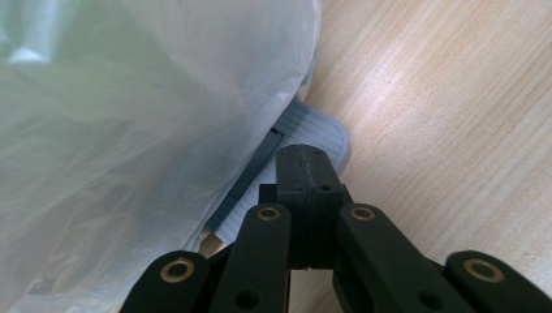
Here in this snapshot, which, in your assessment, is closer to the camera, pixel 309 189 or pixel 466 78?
pixel 309 189

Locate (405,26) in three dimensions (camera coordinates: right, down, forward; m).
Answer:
(0.063, -0.063, 0.136)

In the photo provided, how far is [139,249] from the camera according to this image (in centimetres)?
9.0

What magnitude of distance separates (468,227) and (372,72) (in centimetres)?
7.8

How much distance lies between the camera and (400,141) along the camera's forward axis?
115mm

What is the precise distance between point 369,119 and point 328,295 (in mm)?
75

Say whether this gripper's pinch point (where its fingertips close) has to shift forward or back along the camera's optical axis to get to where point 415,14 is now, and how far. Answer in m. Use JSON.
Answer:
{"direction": "forward", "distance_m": 0.023}

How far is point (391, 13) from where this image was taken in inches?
5.66

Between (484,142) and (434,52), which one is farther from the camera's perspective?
(434,52)

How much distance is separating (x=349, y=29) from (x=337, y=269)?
0.417 feet

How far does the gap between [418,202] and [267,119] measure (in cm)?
6.3

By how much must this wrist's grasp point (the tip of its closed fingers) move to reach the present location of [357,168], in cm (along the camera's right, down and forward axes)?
(2.5, -0.2, 0.6)

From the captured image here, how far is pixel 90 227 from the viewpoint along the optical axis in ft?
0.247

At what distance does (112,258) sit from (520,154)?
13.6 cm

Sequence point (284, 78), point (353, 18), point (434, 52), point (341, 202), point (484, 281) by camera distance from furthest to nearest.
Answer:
point (353, 18) > point (434, 52) > point (284, 78) > point (341, 202) > point (484, 281)

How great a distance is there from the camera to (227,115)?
85mm

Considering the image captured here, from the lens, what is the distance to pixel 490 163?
98 mm

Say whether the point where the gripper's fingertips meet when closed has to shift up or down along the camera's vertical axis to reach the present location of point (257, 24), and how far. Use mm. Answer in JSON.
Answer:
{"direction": "up", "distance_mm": 45}

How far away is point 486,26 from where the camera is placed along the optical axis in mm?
118

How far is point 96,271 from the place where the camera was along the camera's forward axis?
84mm

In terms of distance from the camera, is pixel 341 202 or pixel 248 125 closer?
pixel 341 202

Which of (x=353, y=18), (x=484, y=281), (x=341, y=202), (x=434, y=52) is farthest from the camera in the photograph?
(x=353, y=18)

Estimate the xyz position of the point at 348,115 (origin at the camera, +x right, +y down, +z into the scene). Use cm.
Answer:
(3.3, -1.9, 13.1)

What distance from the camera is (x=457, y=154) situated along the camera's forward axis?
10.4 cm

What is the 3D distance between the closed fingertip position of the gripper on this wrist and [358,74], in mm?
61

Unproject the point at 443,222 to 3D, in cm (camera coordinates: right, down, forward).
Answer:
(5.8, 2.3, 9.7)

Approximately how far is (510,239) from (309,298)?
0.070 meters
